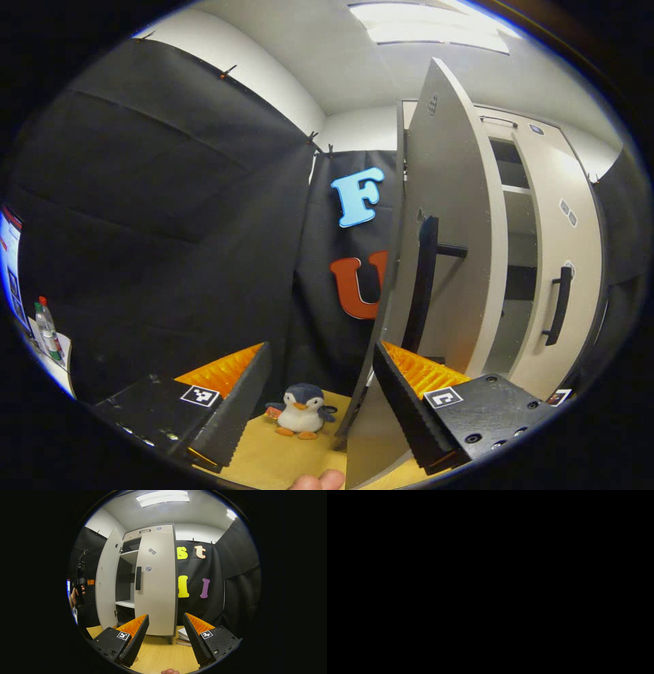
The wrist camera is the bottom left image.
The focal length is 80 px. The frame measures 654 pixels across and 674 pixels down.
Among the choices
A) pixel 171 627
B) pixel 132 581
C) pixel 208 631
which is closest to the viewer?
pixel 208 631

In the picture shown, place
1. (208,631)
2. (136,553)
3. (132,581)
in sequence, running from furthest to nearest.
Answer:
(132,581) > (136,553) > (208,631)

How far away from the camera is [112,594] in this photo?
1.817 feet

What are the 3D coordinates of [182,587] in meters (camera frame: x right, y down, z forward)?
(0.227, -0.002, 0.933)

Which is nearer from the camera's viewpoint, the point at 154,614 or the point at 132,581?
the point at 154,614

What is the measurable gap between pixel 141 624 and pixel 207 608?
3.332 feet

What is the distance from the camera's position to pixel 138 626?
0.099 m

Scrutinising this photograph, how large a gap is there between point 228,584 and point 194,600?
0.541 meters

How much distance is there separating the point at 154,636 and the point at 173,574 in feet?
1.786

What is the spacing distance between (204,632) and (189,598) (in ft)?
2.942

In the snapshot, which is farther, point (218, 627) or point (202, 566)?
point (202, 566)

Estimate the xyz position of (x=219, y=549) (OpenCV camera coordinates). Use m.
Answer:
(0.850, -0.658, 0.744)

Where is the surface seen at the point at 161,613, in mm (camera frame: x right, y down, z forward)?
(-13, 156, 401)

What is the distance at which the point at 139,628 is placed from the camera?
9.4 centimetres

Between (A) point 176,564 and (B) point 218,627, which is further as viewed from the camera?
(A) point 176,564

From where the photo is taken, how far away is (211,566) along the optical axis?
2.838 ft

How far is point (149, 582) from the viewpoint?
0.414 m

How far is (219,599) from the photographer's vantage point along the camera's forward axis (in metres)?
0.830

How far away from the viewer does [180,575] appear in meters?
0.942

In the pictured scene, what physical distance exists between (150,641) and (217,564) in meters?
1.267

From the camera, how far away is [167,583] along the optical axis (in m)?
0.404

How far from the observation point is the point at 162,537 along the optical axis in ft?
1.401

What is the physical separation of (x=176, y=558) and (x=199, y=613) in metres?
0.848
